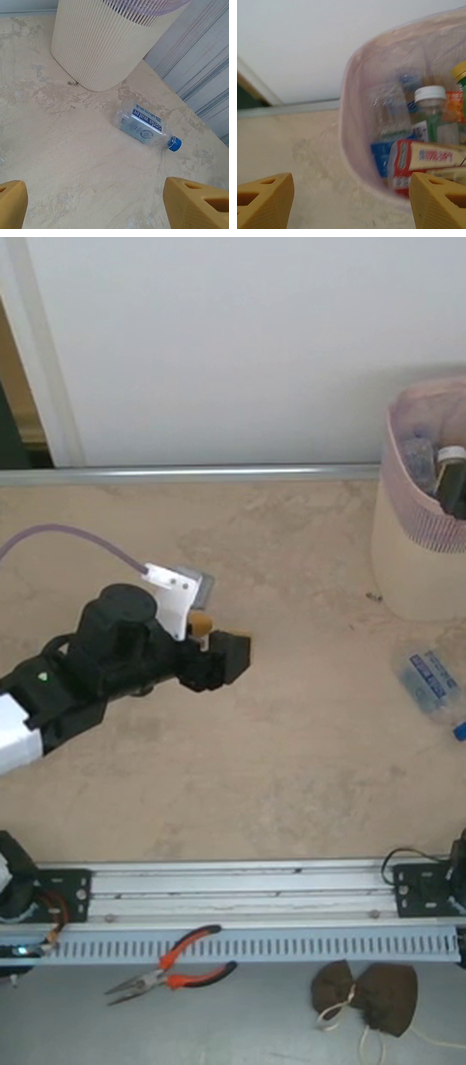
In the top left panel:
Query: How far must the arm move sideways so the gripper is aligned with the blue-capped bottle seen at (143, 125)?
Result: right 10.7 centimeters
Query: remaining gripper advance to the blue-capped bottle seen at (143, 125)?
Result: 29.3 centimeters
